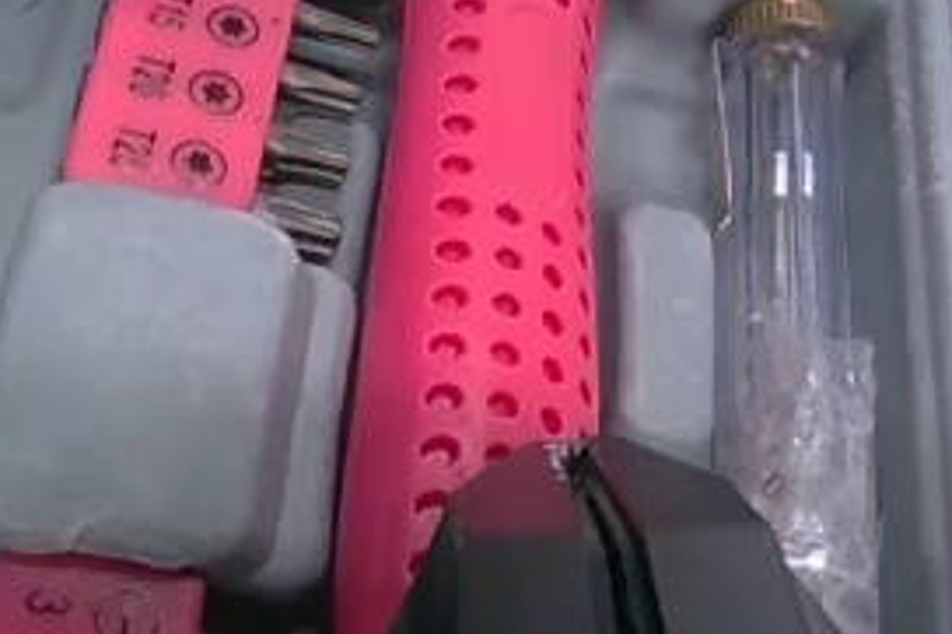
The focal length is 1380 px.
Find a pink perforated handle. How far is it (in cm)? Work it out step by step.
Position in the image: (484, 215)
Edges: (370, 257), (596, 281)
Span in the image = √((596 − 370)² + (281 − 257)²) = 227 px
True span ≈ 1.9 cm
Depth = focal length × true span ÷ span in the image = 1380 × 1.9 ÷ 227 = 11.6 cm
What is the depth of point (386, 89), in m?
0.127
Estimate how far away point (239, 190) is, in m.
0.112
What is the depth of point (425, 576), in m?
0.085
